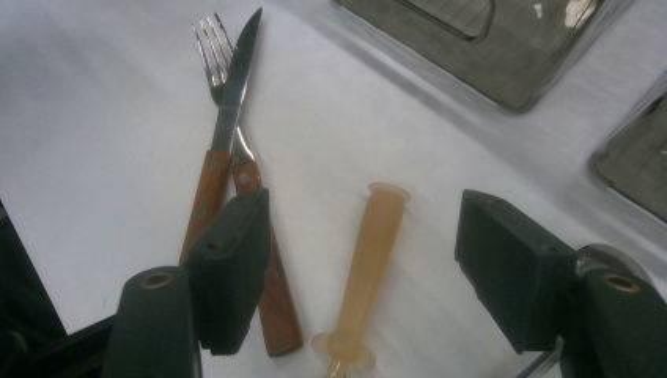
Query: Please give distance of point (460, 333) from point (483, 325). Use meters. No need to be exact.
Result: 0.01 meters.
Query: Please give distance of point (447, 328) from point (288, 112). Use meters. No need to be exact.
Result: 0.14 meters.
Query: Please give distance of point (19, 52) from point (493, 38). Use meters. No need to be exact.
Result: 0.33 meters.
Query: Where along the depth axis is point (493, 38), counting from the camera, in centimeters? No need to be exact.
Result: 15 centimeters.
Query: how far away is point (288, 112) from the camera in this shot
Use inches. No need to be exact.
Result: 8 inches.
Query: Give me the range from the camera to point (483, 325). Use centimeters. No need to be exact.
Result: 15 centimeters.
